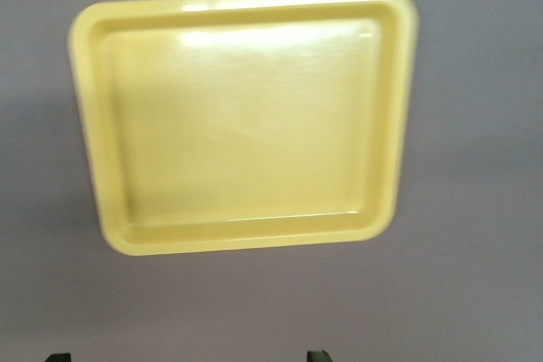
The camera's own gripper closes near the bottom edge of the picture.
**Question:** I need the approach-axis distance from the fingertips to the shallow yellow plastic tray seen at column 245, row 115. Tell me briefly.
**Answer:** 11.3 inches or so.

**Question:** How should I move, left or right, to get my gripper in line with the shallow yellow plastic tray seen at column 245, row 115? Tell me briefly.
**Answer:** Right, as far as I can tell.

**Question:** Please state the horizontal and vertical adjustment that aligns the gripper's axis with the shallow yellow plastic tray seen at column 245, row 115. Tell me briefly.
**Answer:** You'd move 1.8 inches right and 5.3 inches up.

